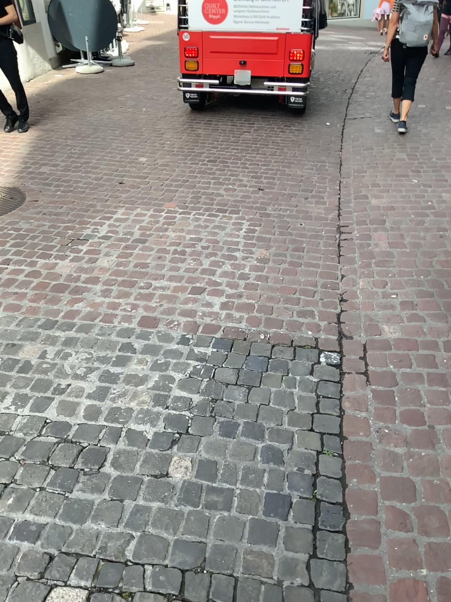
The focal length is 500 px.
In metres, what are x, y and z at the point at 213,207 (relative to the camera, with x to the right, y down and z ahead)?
(-0.08, -0.67, 3.83)

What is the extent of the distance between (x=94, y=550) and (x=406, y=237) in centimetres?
267

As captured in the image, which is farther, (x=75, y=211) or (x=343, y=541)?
(x=75, y=211)

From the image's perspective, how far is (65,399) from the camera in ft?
6.70

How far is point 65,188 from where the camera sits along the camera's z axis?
13.8 ft

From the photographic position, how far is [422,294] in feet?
8.84

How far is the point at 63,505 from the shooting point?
1620 mm

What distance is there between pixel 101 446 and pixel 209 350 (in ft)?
2.28

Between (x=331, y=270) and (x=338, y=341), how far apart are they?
0.70 m

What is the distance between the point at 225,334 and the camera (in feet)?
8.00

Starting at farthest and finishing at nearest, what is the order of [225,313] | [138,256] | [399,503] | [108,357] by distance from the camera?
1. [138,256]
2. [225,313]
3. [108,357]
4. [399,503]

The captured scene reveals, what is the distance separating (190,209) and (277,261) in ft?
3.31

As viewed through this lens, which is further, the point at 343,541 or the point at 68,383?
the point at 68,383

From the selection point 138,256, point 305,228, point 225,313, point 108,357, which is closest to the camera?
point 108,357

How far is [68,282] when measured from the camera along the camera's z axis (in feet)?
9.43

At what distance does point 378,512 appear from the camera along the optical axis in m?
1.60

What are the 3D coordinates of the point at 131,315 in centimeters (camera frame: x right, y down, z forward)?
(-48, 11, 258)

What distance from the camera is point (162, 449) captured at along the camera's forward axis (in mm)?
1830

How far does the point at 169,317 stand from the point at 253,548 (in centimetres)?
129

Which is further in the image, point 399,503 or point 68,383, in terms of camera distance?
point 68,383

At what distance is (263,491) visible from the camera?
5.51 ft

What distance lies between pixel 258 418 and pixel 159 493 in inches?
19.4

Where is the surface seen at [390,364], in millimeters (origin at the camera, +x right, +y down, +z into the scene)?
(734, 310, 2215)
